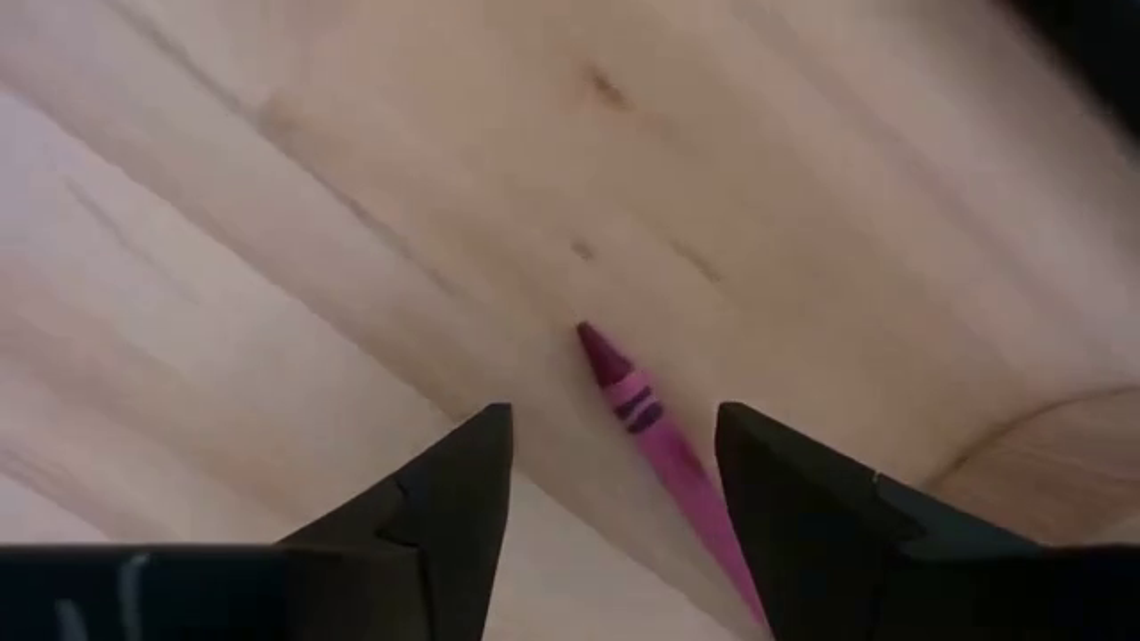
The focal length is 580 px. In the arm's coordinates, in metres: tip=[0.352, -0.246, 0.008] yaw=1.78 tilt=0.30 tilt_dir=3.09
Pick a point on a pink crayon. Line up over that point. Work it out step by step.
Pink crayon: pixel (624, 383)
Where the gripper would land: (616, 412)
Offset right in the image ≈ 0.002 m
Offset up in the image ≈ 0.006 m
Image right, in the arm's axes = (cos(yaw), sin(yaw)) = (cos(1.78), sin(1.78)) = (-0.208, 0.978)
Image up, in the arm's axes = (-sin(yaw), cos(yaw)) = (-0.978, -0.208)
Move = offset right × image right + offset up × image up = 0.002 × (-0.208, 0.978) + 0.006 × (-0.978, -0.208) = (-0.006, 0.001) m
Goal = tip + move = (0.352, -0.246) + (-0.006, 0.001) = (0.346, -0.245) m
Length of the move = √((-0.006)² + 0.001²) = 0.006 m
Lined up before moving (within 0.02 m)? 0.006 < 0.02, so yes
